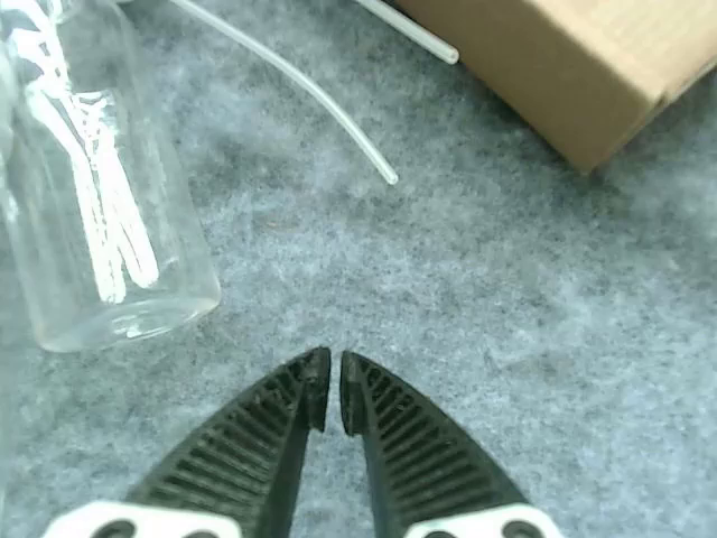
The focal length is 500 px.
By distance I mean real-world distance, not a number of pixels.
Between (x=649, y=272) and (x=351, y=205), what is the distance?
0.08 meters

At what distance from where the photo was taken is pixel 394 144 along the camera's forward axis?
144 mm

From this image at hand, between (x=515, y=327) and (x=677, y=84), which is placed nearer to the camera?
(x=677, y=84)

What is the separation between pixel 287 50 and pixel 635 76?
0.315ft

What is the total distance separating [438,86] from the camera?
145mm

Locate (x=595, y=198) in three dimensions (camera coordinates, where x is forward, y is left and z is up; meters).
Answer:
(0.138, -0.061, 0.019)

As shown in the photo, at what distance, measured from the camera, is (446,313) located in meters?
0.14

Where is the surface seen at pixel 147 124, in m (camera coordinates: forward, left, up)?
(0.145, 0.064, 0.041)

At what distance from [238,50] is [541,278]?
4.34 inches

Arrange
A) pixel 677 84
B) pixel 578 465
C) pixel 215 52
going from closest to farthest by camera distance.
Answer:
1. pixel 677 84
2. pixel 578 465
3. pixel 215 52

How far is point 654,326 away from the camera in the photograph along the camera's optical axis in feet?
0.43

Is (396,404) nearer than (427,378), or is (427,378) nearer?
(396,404)

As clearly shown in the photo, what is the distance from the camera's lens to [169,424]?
0.448 feet

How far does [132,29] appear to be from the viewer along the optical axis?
155 mm

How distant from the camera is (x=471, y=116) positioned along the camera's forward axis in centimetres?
14.4

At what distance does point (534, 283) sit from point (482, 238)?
1.8cm

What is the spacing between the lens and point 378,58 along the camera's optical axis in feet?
0.48

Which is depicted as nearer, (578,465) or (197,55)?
(578,465)

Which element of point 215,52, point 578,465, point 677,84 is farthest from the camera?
point 215,52

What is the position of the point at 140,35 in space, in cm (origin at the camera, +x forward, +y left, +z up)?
(15.5, 7.1, 7.2)

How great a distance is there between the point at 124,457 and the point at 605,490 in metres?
0.12

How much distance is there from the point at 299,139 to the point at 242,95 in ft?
0.07

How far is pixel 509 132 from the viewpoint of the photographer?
0.14 meters
